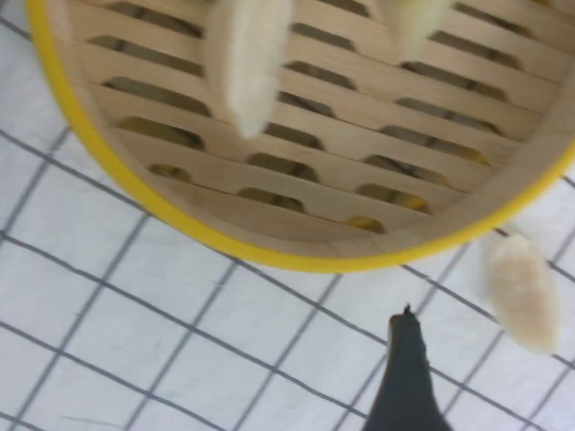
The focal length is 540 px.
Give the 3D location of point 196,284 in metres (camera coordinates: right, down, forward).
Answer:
(-0.044, 0.033, 0.266)

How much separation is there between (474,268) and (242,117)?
147 mm

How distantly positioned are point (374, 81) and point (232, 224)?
0.277 ft

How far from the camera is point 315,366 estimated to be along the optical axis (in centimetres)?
28.0

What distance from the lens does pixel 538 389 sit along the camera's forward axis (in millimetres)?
295

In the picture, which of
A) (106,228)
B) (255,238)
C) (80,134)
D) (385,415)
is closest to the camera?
(385,415)

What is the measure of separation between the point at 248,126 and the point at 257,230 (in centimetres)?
4.4

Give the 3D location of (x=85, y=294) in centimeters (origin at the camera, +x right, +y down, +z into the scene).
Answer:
(-9.5, 3.8, 26.3)

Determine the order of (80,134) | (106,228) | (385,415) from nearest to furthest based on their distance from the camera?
(385,415) → (80,134) → (106,228)

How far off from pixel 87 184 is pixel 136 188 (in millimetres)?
72

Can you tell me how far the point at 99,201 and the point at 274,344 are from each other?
0.109 m

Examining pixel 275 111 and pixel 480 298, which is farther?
pixel 480 298

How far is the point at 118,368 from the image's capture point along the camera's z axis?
0.271m

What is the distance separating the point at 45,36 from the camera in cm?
18.8

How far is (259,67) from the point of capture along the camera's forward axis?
201mm

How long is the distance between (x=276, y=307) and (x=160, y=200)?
0.336 feet

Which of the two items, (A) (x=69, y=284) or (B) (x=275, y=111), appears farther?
(A) (x=69, y=284)

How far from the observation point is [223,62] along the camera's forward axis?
0.197m

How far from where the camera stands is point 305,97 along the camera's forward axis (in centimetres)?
22.9

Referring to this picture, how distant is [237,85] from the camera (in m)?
0.200

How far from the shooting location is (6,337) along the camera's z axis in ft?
0.863

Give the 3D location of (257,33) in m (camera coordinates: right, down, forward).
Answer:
(-0.010, -0.064, 0.192)

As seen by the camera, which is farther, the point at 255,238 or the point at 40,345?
the point at 40,345
